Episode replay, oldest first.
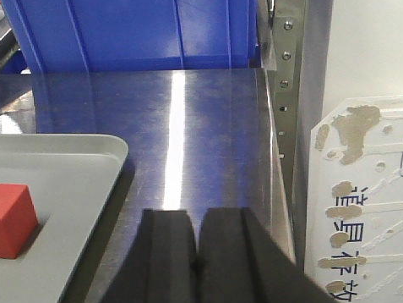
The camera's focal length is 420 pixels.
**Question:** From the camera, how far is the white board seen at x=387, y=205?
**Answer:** 89.5 centimetres

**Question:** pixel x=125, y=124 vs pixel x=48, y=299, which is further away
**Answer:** pixel x=125, y=124

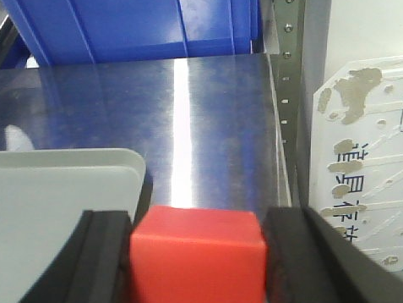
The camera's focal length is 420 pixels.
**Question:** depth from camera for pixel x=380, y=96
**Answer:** 82.6 centimetres

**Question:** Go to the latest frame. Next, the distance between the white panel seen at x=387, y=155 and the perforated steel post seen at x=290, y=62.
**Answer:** 35.9 centimetres

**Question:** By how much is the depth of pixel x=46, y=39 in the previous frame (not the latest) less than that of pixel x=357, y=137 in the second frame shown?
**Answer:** 34.3 centimetres

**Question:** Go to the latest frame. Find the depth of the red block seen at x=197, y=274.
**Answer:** 10.4 centimetres

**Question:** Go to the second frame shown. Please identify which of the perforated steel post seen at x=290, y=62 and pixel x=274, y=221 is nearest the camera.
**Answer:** pixel x=274, y=221

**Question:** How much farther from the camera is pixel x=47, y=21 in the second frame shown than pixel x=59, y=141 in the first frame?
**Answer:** 14.5 centimetres

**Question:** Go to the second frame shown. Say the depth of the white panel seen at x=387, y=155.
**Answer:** 92.4 centimetres

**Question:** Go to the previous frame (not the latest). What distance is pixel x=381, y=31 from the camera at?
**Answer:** 70.4 centimetres

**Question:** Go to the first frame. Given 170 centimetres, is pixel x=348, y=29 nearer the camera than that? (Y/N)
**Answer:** Y

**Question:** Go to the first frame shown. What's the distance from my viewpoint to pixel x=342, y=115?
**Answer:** 79.0 centimetres

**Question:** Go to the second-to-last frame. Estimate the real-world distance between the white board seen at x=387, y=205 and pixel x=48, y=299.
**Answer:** 79.7 centimetres

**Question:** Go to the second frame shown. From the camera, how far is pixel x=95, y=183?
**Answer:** 40.0 centimetres

